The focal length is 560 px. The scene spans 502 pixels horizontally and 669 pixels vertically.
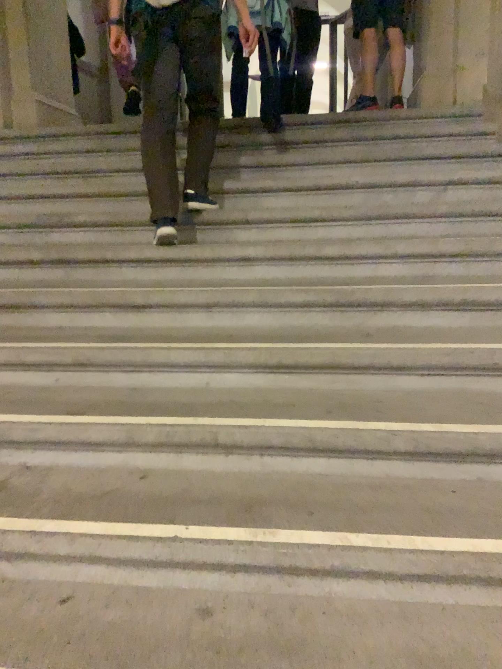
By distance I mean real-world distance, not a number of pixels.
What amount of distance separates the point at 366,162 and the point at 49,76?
2.92 meters

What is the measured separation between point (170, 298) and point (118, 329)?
0.27 metres

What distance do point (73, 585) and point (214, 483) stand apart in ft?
1.40

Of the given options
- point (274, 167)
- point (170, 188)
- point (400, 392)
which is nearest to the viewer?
point (400, 392)

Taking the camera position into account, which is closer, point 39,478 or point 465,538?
point 465,538

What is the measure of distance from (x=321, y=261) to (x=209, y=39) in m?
1.14

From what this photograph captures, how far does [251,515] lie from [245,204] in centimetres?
183

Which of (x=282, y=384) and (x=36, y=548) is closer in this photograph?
(x=36, y=548)

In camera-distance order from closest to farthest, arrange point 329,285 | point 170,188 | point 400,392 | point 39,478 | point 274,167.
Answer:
point 39,478
point 400,392
point 329,285
point 170,188
point 274,167

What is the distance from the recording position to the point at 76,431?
1678mm

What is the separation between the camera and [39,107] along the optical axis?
432 centimetres

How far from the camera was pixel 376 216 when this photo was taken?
262 centimetres

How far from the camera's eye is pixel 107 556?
4.44 feet

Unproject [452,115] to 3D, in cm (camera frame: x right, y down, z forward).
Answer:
(130, -136, 360)

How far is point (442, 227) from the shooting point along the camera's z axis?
8.20 feet

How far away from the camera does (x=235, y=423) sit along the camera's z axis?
1.62 meters

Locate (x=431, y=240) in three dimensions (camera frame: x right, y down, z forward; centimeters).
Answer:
(78, -37, 242)

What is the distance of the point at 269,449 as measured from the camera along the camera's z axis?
62.9 inches

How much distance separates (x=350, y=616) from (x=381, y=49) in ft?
12.0

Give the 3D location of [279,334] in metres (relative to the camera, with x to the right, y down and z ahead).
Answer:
(0.11, 0.03, 1.98)

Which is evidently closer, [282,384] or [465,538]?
[465,538]

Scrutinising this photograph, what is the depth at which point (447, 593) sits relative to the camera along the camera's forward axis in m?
1.26

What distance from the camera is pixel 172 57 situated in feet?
8.19
